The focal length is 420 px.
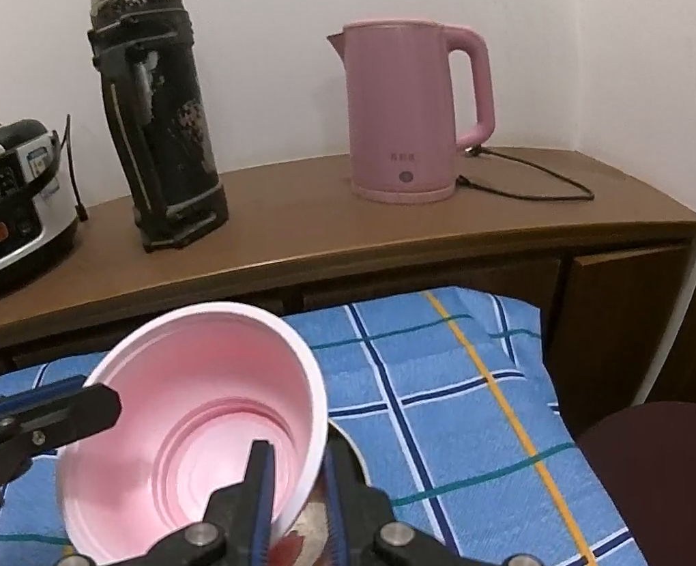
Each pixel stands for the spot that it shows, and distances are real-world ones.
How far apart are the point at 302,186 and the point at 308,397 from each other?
0.499m

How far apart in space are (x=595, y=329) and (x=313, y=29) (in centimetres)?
66.5

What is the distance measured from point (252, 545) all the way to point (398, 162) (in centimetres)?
47.4

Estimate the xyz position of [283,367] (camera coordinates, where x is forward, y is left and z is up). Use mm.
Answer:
(155, 25, -32)

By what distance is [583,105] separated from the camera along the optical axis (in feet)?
2.566

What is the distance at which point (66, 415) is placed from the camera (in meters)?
0.118

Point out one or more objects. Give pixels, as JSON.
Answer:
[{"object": "metal bowl", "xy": [307, 555]}]

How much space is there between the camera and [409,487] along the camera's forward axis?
0.234 metres

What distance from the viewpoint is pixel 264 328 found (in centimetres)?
15.4

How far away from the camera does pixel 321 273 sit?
411 mm

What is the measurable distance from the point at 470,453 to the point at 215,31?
717 millimetres

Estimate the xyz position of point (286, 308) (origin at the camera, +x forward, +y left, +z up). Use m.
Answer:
(0.425, 0.063, -0.027)

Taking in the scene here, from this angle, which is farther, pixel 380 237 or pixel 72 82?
pixel 72 82

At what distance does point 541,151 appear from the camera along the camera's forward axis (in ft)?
2.639

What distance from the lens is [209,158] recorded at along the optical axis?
0.452 m

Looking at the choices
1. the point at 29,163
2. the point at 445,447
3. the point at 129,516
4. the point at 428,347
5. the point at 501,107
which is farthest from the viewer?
the point at 501,107

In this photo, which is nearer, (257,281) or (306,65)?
(257,281)

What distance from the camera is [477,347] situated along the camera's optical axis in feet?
1.112
